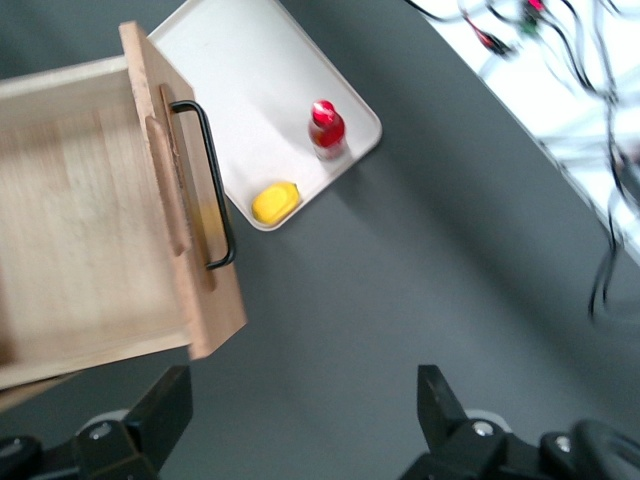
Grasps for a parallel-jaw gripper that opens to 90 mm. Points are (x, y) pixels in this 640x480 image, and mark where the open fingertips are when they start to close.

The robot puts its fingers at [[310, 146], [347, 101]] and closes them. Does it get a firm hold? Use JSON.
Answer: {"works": true}

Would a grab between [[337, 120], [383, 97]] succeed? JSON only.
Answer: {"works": false, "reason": "finger_hits_object"}

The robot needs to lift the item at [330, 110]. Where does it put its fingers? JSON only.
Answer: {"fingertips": [[300, 107], [350, 138]]}

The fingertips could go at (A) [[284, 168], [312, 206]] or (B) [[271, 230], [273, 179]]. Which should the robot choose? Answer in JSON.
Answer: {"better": "B", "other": "slips"}

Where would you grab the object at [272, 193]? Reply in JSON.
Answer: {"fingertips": [[262, 187], [291, 220]]}

